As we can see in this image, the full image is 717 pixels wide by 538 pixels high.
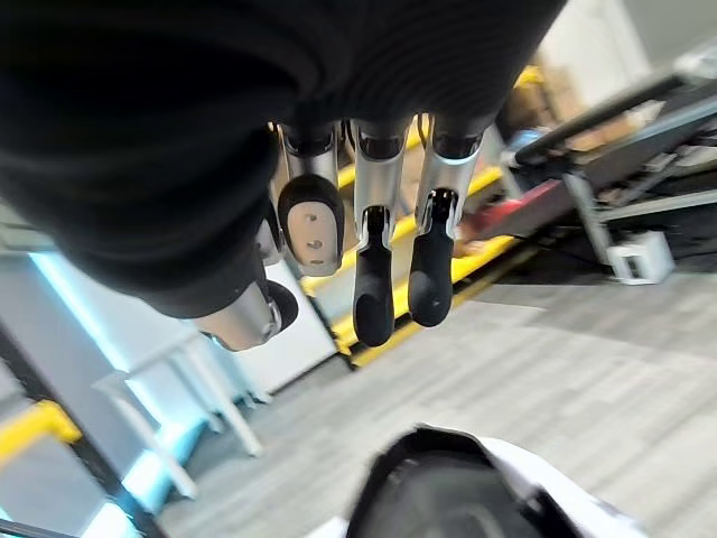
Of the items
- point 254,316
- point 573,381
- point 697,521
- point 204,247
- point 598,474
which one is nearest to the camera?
point 204,247

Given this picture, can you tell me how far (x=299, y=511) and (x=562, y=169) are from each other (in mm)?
1446

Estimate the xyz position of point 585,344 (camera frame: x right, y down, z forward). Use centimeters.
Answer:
(75.9, 20.4, 108.2)

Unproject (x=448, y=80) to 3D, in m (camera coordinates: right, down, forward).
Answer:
(0.021, -0.041, 0.070)

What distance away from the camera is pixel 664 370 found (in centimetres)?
82.2

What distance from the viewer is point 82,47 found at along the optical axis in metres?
0.04

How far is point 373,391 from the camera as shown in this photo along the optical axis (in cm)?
163.9

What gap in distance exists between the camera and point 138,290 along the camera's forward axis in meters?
0.07

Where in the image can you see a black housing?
[448, 499]

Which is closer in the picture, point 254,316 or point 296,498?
point 254,316

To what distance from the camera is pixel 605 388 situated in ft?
2.88

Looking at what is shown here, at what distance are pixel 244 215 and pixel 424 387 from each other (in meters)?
1.45

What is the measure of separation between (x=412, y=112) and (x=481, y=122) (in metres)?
0.02

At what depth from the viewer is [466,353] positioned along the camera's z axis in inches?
57.58

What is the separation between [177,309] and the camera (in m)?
0.08

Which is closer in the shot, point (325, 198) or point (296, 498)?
point (325, 198)

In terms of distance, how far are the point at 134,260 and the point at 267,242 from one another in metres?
0.05

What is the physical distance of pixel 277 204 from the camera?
4.93 inches
